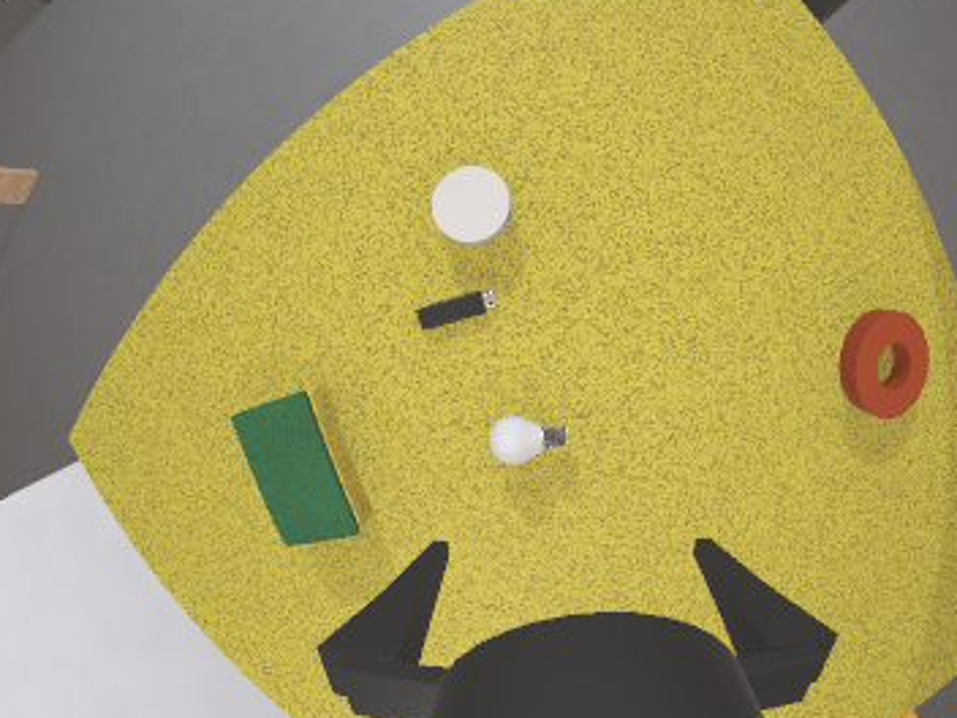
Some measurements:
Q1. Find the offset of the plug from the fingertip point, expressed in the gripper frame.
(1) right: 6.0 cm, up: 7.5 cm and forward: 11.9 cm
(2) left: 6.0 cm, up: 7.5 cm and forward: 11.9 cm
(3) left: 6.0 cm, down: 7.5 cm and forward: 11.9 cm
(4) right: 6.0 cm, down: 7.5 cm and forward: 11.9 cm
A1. 2

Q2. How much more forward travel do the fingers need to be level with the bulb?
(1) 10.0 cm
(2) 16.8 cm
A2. 1

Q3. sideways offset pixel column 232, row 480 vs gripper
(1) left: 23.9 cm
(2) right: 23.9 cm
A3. 1

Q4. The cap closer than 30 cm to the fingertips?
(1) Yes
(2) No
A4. 1

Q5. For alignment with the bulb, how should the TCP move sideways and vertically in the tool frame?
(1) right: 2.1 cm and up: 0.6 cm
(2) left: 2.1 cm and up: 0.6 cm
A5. 2

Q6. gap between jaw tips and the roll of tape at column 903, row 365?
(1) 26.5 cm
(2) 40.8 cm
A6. 1

